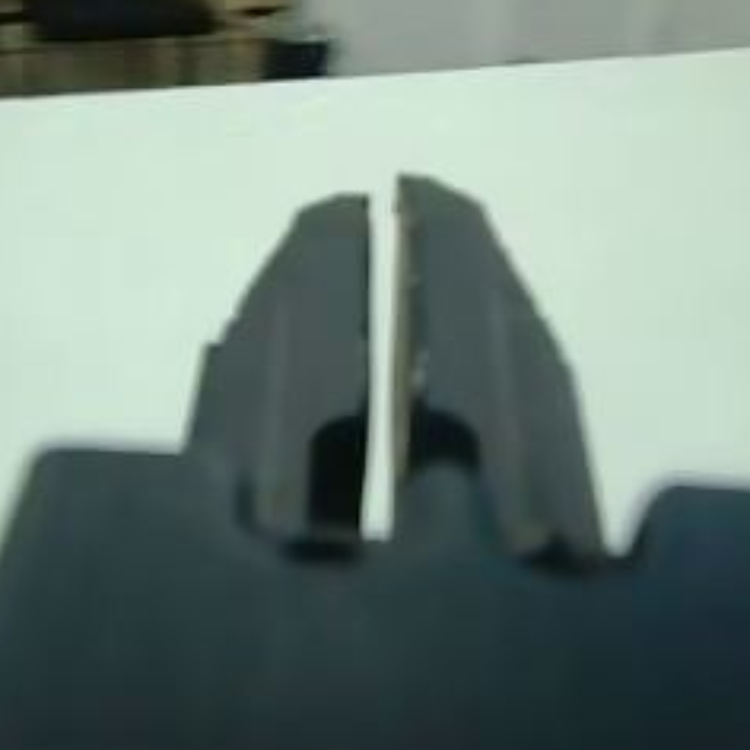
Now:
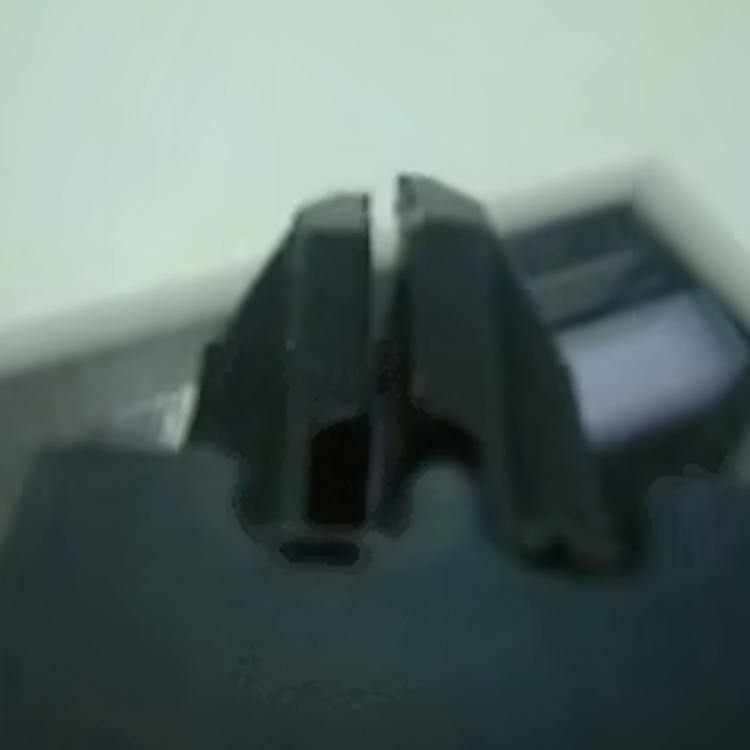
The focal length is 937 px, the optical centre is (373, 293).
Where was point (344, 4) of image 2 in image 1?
[633, 428]
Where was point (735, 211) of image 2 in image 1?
out of view
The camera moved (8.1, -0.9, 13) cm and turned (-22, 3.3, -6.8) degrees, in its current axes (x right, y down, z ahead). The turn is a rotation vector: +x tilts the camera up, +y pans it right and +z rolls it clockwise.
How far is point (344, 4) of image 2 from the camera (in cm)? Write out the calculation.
Match in image 1: (633, 428)
Lens distortion: small
With the camera's turn undone = (633, 428) rotated by (22, -3.3, 6.8) degrees = (582, 91)
Disparity in x = 582 - 344 = 238 px
Pixels from centre = 582 - 373 = 209 px
Depth = (focal length * move right - pixels from centre * move ahead) / disparity = (937 * 8.1 - 209 * 13) / 238 = (7589.7 - 2717) / 238 = 4872.7 / 238 = 20.5 cm
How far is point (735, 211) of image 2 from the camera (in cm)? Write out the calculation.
Match in image 1: out of view, so can't triangulate
Estimated depth ≈ 18.1 cm
